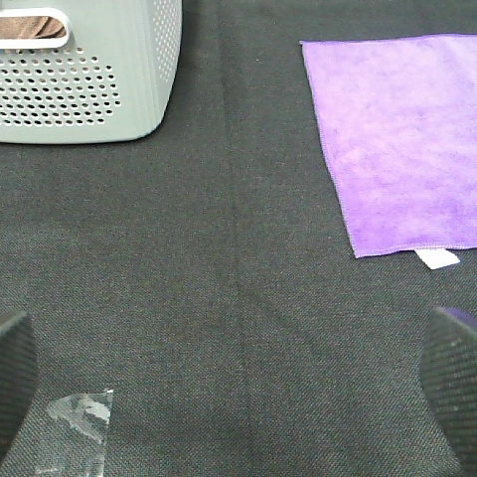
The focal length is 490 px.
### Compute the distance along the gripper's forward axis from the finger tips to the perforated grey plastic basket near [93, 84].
37.5 cm

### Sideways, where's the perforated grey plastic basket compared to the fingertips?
left 12.2 cm

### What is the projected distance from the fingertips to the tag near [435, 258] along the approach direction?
28.7 cm

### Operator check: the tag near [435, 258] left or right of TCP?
right

